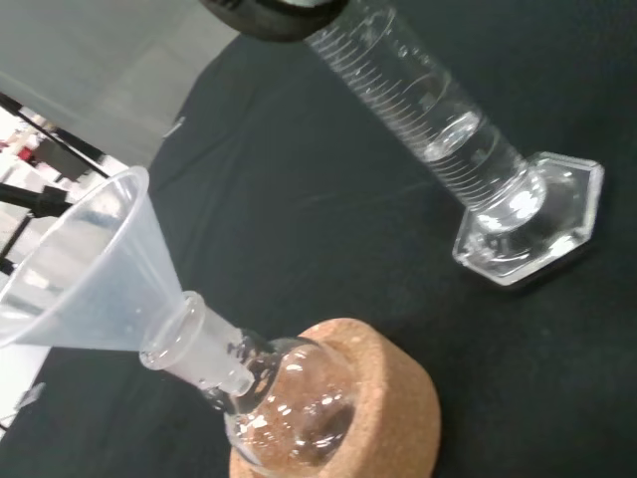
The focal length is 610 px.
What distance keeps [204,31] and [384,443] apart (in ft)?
4.60

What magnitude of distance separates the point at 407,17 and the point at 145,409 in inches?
13.05

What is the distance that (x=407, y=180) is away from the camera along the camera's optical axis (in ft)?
1.04

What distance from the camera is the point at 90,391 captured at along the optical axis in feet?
1.53

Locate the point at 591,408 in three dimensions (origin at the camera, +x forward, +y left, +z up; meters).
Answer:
(0.173, -0.076, -0.048)

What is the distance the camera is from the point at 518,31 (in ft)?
1.07

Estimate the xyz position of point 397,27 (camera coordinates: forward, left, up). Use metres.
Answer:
(0.187, -0.023, 0.065)

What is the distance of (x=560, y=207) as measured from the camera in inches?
8.63

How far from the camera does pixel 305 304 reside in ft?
1.05

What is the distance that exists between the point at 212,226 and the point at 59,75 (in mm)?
1194

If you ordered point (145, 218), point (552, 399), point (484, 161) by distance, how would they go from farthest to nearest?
point (484, 161), point (552, 399), point (145, 218)

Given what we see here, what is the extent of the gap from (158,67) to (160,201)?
93.4cm

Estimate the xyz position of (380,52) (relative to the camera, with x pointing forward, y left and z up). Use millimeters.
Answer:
(184, -18, 57)

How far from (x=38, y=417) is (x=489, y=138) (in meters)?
0.47

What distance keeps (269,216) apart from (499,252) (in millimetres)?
220

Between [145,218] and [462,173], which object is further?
[462,173]

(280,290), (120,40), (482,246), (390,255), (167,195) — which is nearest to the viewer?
(482,246)

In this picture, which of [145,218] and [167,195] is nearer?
[145,218]

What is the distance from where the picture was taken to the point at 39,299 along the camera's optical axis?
0.610 feet

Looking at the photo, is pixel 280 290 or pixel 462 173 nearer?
pixel 462 173

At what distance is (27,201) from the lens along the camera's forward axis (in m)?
0.73

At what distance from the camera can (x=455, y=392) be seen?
0.21 meters

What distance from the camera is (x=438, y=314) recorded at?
24.1 cm
